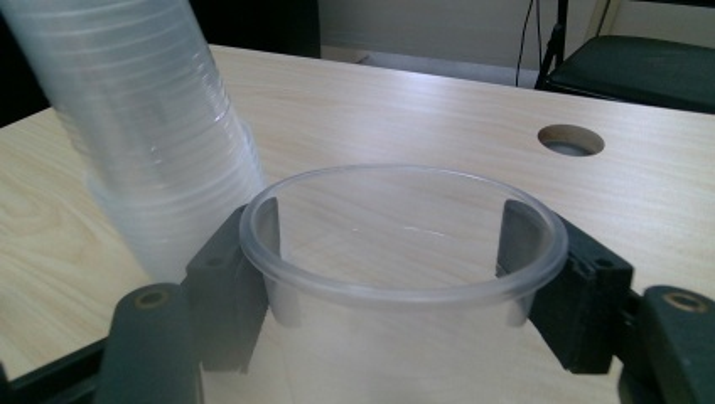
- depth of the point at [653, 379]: 6.1cm
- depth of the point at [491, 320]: 6.6cm
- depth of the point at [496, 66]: 142.8cm
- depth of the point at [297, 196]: 11.1cm
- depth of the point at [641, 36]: 111.0cm
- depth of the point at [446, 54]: 149.2cm
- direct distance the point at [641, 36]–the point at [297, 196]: 142.8cm
